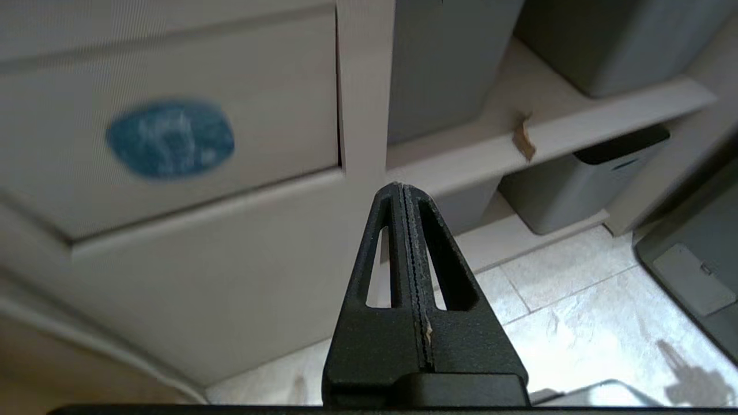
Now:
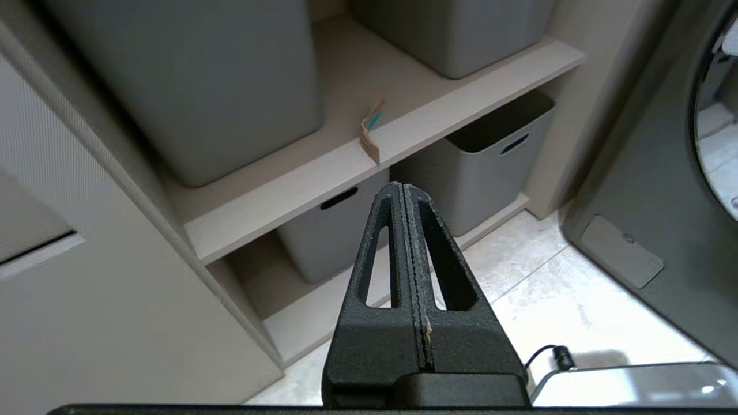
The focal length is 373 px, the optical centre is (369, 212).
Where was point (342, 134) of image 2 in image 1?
[493, 129]
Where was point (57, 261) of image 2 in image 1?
[322, 188]
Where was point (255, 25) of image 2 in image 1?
[480, 32]
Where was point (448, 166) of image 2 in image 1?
[558, 172]
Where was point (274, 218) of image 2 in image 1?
[439, 187]
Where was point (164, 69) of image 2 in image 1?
[409, 55]
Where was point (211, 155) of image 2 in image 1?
[398, 126]
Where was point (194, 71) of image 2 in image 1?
[425, 60]
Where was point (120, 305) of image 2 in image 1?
[328, 230]
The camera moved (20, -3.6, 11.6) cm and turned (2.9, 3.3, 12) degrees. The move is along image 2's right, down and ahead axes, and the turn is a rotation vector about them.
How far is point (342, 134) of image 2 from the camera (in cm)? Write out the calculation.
Match in image 1: (493, 129)
Lens distortion: small
With the camera's turn undone = (493, 129) rotated by (-2.9, -3.3, -12) degrees = (451, 129)
Disparity in x = 451 - 342 = 109 px
Pixels from centre = 451 - 369 = 82 px
Depth = (focal length * move right - pixels from centre * move ahead) / disparity = (373 * 20 - 82 * 11.6) / 109 = (7460 - 951.2) / 109 = 6508.8 / 109 = 59.7 cm
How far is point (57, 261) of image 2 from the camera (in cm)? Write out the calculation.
Match in image 1: (322, 188)
Lens distortion: small
With the camera's turn undone = (322, 188) rotated by (-2.9, -3.3, -12) degrees = (298, 219)
Disparity in x = 298 - 57 = 241 px
Pixels from centre = 298 - 369 = -71 px
Depth = (focal length * move right - pixels from centre * move ahead) / disparity = (373 * 20 - (-71) * 11.6) / 241 = (7460 - (-823.6)) / 241 = 8283.6 / 241 = 34.4 cm
